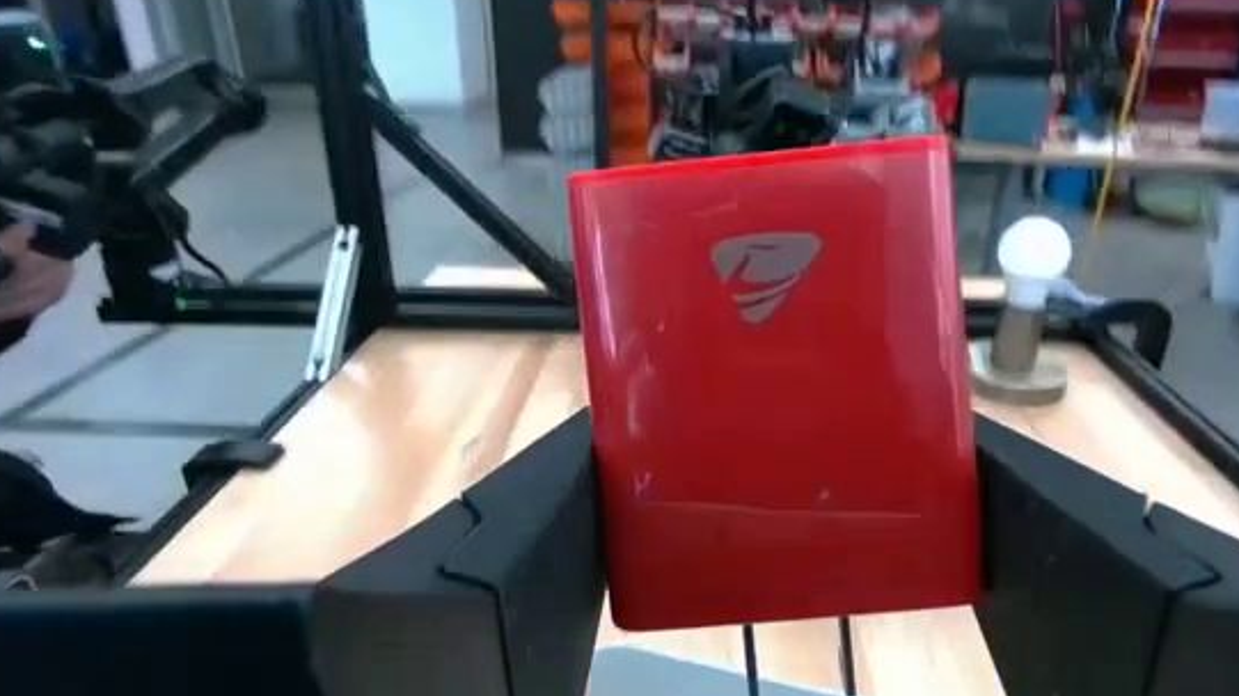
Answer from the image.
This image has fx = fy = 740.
How wide do my fingers need to spread to hold the larger red block @ <763, 262>? Use millimeters. Tell me briefly. Just about 42 millimeters.
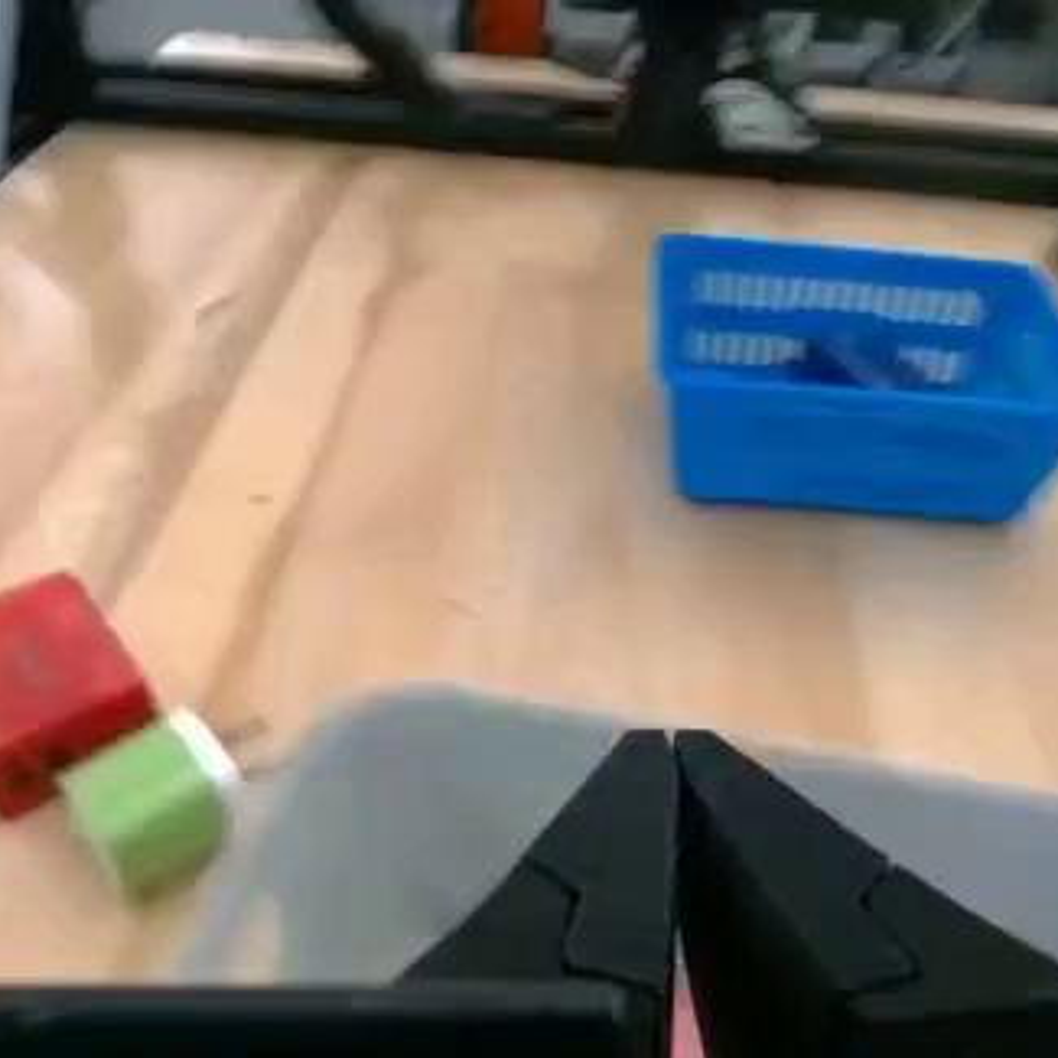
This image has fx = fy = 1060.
How wide do my fingers need to spread to hold the small green roll @ <151, 786>? Use millimeters. Tell me briefly. Just about 36 millimeters.
